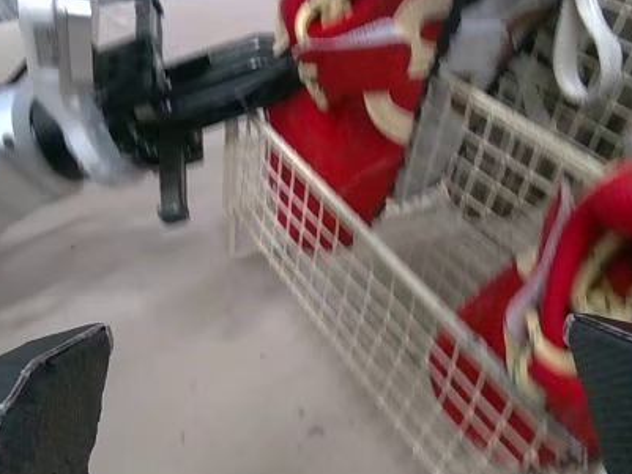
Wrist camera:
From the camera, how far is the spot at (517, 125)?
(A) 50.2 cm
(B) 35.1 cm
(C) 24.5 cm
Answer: C
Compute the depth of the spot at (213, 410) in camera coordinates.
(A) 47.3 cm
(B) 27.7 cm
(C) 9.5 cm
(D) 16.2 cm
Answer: B
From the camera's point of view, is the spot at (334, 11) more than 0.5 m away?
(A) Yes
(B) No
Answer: B
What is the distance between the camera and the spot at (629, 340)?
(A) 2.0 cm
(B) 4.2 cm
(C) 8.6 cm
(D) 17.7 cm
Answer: C
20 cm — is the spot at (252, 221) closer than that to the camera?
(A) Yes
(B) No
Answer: B
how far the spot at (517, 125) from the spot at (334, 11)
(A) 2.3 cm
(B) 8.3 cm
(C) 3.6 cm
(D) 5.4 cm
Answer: B
